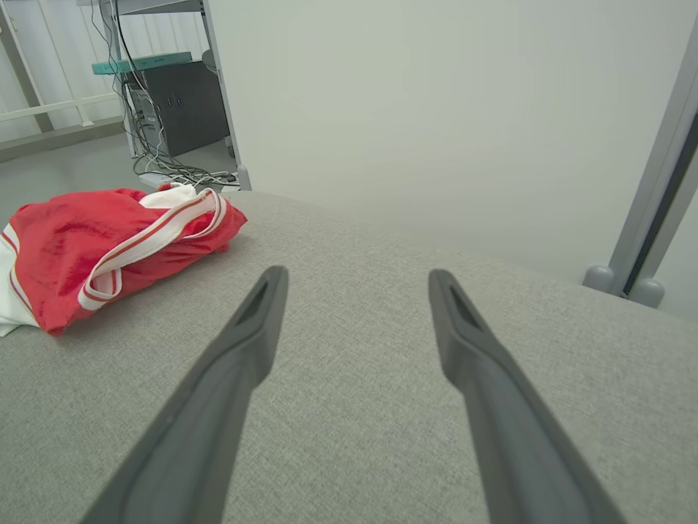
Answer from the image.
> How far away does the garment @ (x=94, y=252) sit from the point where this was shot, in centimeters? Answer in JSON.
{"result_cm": 30.2}
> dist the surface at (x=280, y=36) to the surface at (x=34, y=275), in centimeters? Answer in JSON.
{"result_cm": 72.1}
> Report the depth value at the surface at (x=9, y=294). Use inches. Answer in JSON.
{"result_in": 13.1}
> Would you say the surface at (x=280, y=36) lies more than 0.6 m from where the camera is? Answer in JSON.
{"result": true}
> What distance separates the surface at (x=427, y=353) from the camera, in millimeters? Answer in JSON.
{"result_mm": 271}
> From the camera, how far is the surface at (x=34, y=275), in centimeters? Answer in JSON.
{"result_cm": 30.9}
